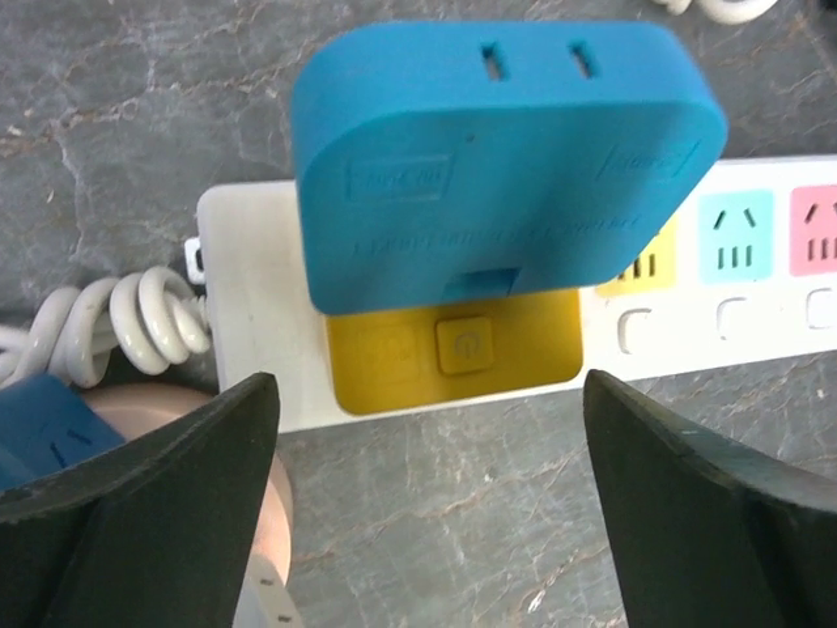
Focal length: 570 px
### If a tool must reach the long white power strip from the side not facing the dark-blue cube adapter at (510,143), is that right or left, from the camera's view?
right

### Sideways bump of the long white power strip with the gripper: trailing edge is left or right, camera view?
left

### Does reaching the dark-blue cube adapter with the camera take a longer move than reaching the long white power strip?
no

